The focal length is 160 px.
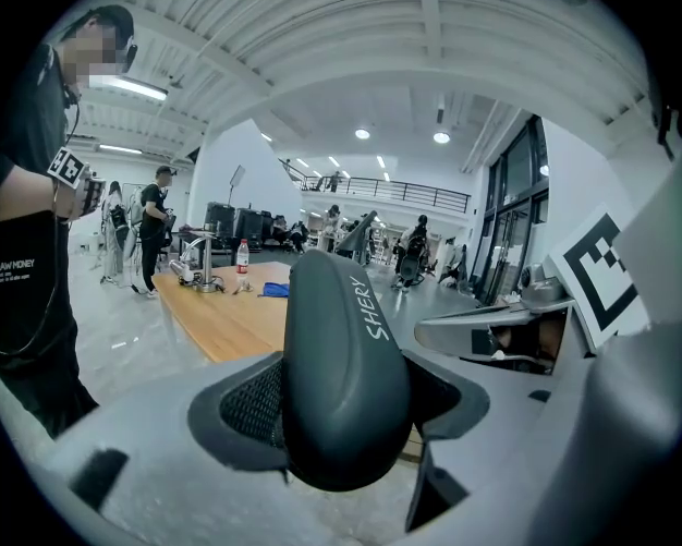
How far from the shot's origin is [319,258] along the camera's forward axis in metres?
0.127

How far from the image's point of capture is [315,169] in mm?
6621

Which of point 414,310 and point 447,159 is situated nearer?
point 414,310

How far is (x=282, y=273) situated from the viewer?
1.188 meters

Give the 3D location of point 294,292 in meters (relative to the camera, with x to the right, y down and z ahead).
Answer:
(-0.034, 0.014, 0.117)

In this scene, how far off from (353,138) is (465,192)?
15.804ft

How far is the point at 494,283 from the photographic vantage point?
3142 mm

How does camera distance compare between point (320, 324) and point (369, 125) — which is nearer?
point (320, 324)

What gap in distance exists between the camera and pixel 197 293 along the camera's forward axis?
595 millimetres

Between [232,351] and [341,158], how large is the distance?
792.5 centimetres

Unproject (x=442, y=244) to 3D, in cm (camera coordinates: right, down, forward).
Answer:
(402.8, -112.3, 585.3)

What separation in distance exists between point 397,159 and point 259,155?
5071mm

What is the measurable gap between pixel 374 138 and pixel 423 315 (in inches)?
249.53

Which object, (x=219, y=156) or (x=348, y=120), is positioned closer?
(x=219, y=156)

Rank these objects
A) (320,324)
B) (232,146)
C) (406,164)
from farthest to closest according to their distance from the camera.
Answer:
1. (406,164)
2. (232,146)
3. (320,324)

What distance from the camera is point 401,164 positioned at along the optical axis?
5.624 metres

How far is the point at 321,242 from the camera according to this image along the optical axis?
160.51 inches

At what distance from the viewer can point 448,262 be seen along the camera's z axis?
17.456 feet

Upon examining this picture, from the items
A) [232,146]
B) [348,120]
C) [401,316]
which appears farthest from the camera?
[348,120]

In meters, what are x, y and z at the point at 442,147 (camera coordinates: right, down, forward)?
(3.612, -4.468, 4.441)

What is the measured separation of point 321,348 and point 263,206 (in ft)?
17.092

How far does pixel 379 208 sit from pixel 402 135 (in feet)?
9.419

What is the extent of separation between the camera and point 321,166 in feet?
21.352
